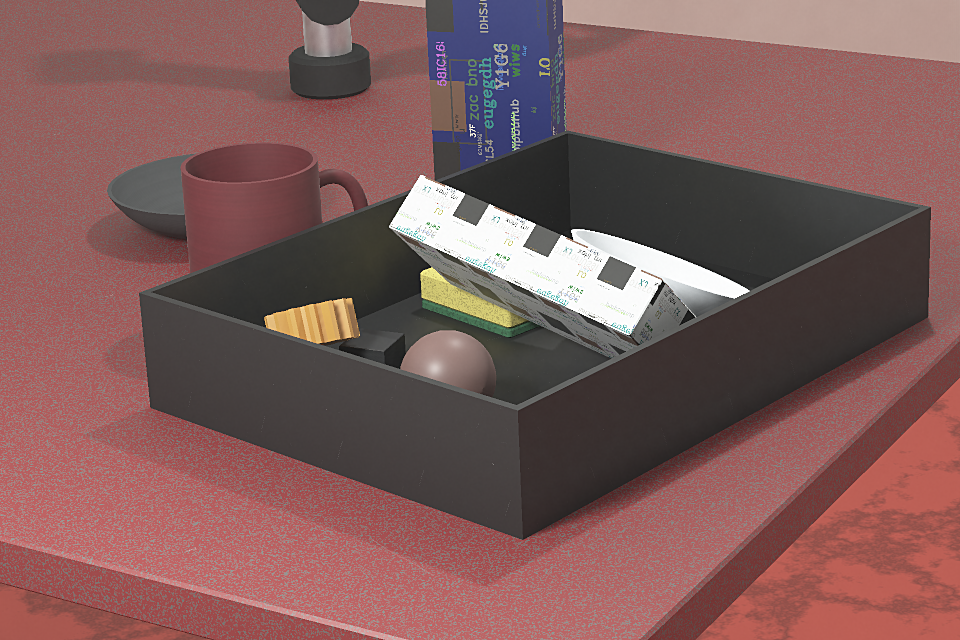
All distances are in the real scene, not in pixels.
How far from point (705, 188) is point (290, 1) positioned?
2.931 ft

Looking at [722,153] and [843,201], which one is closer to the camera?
[843,201]

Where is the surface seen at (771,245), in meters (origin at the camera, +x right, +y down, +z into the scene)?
(0.195, -0.050, 1.626)

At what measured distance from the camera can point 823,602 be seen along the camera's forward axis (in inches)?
118.52

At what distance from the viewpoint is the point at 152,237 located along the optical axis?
1.778 metres

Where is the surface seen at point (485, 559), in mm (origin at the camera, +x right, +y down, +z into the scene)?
(3, 125, 1270)

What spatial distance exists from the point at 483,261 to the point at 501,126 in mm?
321

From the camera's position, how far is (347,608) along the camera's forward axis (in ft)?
4.023

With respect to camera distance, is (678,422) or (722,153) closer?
(678,422)

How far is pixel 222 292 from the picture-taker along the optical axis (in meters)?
1.497

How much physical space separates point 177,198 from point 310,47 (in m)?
0.316

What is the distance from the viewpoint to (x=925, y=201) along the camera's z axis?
1.779m

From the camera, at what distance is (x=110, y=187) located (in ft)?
5.854

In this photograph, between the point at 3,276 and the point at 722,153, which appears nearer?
the point at 3,276

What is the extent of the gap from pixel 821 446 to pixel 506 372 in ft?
0.709

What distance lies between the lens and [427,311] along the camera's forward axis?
1.604m

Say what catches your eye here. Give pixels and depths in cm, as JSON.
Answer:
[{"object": "gear", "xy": [318, 322], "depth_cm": 143.8}]

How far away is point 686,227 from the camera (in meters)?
1.672
